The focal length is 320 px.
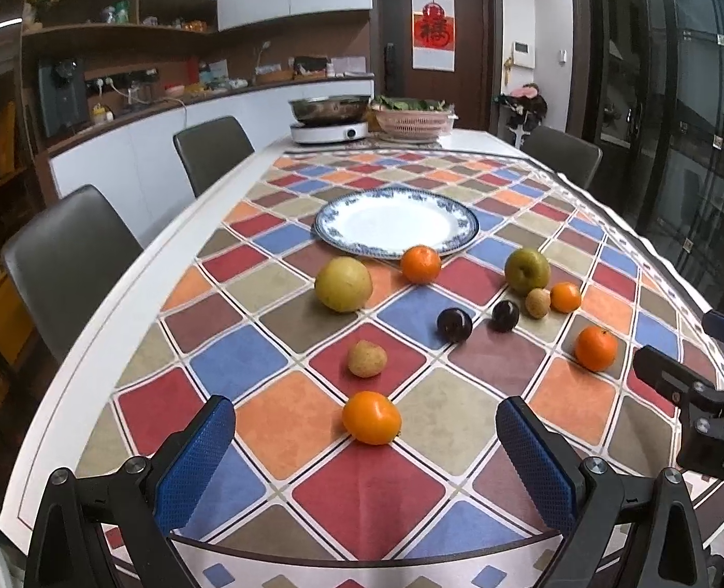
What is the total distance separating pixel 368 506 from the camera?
15.3 centimetres

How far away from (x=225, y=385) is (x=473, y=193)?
0.503 m

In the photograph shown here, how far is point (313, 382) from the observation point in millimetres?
228

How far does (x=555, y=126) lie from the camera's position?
5.489 ft

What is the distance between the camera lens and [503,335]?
0.843ft

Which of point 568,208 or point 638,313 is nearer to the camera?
point 638,313

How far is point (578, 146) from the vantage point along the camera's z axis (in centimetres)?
70.6

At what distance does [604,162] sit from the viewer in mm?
1534

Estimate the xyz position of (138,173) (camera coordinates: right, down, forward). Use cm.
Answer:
(-82.5, -45.5, 90.2)

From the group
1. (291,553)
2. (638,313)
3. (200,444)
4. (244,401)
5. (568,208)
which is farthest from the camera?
(568,208)

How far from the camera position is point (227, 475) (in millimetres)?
166

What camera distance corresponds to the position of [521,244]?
1.265ft

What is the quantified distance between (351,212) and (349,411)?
0.331m

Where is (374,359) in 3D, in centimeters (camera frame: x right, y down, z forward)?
(0.8, 4.6, 21.7)

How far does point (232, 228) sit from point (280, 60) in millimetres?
2124

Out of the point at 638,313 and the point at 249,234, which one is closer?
the point at 638,313

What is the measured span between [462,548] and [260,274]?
0.319m

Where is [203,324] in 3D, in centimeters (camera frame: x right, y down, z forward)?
(-15.3, 2.8, 28.1)

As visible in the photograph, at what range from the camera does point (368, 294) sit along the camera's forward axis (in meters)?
0.276

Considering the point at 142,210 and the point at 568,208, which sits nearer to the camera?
the point at 568,208

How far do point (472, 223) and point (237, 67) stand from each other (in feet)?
7.780

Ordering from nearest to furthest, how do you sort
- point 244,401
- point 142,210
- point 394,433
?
point 394,433 < point 244,401 < point 142,210

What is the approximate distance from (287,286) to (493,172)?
58.1 centimetres
